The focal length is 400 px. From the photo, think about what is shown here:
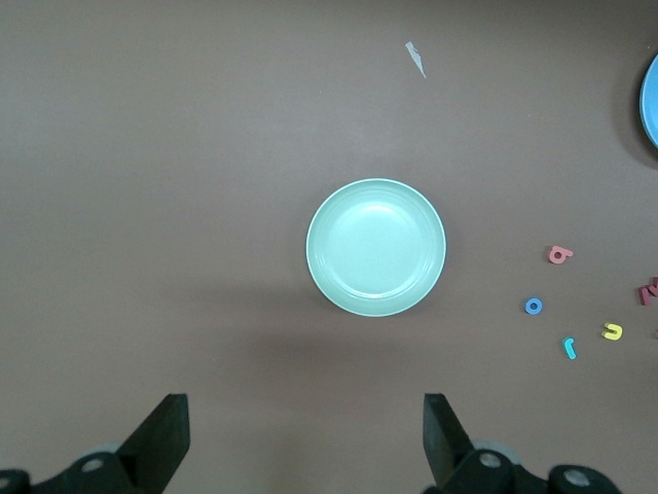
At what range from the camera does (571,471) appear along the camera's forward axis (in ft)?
0.32

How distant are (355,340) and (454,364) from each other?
0.522ft

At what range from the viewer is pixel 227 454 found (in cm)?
63.0

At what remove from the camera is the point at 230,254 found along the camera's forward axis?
1.947 ft

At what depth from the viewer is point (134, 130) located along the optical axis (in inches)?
22.55

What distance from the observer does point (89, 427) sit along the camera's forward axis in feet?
2.05

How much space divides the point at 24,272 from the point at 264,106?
1.447 ft

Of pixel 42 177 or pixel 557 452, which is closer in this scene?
pixel 42 177

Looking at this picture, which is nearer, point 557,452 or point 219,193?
point 219,193

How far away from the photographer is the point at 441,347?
0.61 m

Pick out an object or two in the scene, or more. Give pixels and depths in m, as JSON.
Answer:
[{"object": "green plate", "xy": [376, 248], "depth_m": 0.585}]

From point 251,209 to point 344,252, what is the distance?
0.15m

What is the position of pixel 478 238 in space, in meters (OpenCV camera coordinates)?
(0.217, -0.020, 0.589)

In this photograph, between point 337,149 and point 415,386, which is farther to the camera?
point 415,386

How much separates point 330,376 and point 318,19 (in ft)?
1.71

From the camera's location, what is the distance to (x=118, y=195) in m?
0.58

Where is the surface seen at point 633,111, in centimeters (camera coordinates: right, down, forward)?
(43.3, -20.1, 56.7)

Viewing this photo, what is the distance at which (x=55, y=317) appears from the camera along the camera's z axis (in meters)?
0.61
